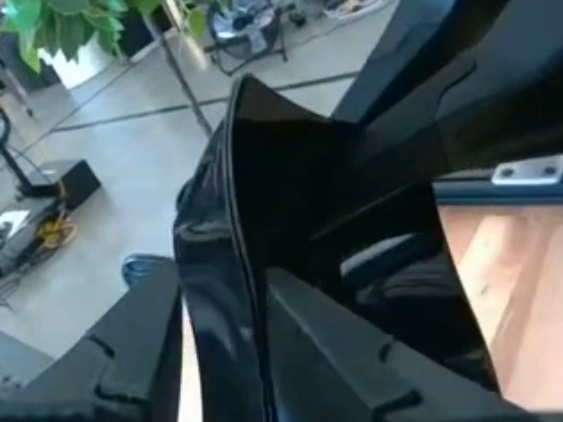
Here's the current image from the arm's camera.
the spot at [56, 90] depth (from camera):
5.335 meters
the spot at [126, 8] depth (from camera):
0.349 meters
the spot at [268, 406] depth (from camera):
0.100 meters
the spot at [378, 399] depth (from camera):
0.065 meters
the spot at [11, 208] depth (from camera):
3.223 meters
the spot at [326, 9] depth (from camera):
4.299 meters
